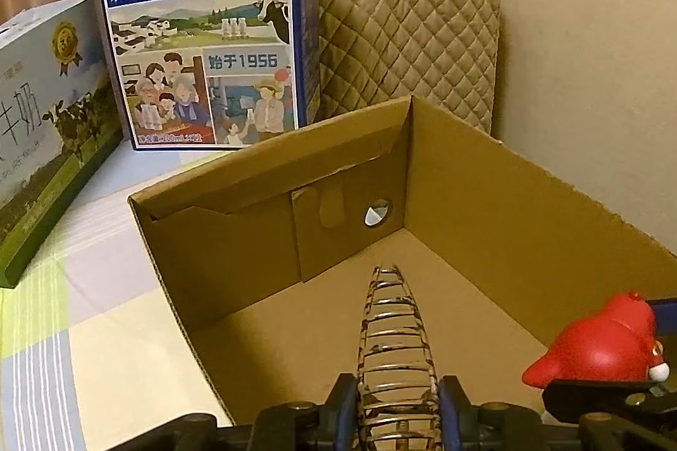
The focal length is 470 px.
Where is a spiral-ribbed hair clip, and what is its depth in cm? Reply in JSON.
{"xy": [397, 374], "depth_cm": 14.3}
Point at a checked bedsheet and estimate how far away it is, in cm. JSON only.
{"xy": [33, 310], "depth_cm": 32.4}
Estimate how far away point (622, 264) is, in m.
0.25
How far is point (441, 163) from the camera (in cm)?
33.7
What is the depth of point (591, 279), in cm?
27.1
